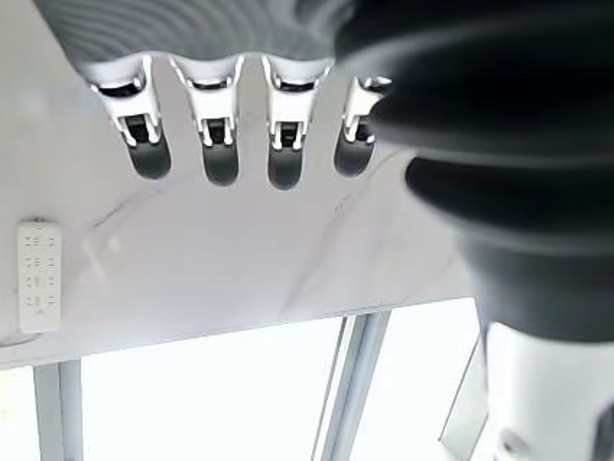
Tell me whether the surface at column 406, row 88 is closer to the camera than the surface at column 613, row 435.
Yes
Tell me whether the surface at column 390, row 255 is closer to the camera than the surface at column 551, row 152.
No
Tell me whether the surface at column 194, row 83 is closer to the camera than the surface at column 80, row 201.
Yes
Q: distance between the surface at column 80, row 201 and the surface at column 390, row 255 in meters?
0.764 metres
